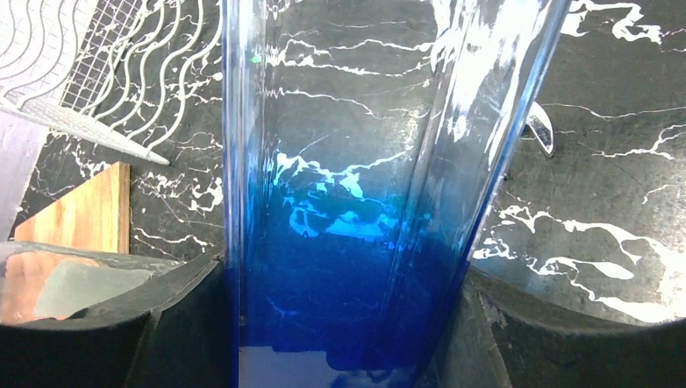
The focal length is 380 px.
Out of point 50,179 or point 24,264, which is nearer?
point 24,264

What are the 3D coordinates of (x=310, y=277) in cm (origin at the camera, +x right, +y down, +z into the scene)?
(-0.8, 2.0, 8.9)

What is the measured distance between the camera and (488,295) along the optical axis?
8.6 centimetres

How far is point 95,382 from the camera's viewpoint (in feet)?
0.180

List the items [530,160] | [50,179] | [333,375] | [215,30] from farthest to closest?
[50,179], [215,30], [530,160], [333,375]

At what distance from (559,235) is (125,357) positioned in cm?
19.8

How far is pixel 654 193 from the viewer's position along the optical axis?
17.9 centimetres

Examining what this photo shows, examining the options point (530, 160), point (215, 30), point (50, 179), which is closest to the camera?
point (530, 160)

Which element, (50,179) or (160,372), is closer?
(160,372)

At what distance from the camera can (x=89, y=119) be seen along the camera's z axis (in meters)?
0.449

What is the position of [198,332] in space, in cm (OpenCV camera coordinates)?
(-3.5, 3.4, 9.1)

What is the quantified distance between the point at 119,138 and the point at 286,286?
381 mm

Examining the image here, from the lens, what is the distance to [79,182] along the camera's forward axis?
1.489 feet

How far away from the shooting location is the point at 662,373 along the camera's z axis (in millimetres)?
41

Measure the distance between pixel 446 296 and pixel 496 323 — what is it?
20 mm

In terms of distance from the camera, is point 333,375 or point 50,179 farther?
point 50,179

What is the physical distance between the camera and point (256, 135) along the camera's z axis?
7.7 cm

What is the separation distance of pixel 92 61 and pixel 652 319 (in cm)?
63.2

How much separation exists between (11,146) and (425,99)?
0.641m

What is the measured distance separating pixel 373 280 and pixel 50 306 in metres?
0.191

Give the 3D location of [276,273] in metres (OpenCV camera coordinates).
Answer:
(-0.016, 0.019, 0.089)

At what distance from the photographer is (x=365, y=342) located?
0.098m

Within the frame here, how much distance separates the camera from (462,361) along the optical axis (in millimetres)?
94
